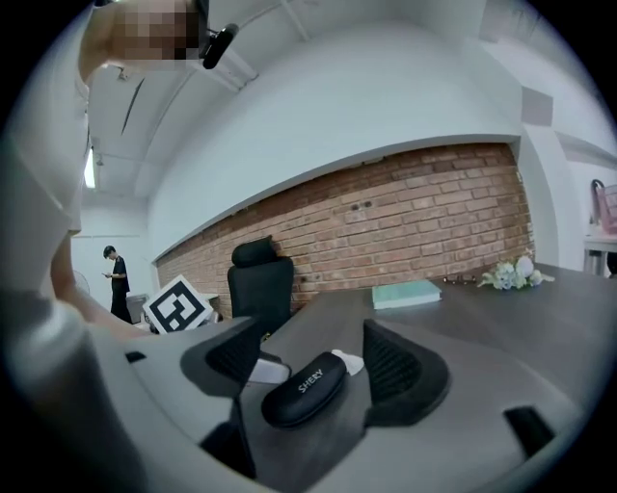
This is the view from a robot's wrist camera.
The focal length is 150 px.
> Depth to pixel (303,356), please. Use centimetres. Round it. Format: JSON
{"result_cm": 31}
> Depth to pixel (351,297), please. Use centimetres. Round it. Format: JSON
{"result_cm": 66}
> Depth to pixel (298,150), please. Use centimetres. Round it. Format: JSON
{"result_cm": 73}
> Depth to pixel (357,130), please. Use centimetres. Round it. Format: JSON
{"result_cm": 60}
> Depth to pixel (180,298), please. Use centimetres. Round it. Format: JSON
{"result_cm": 13}
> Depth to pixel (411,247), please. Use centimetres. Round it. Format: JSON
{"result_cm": 64}
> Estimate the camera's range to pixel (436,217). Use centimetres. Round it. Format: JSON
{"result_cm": 58}
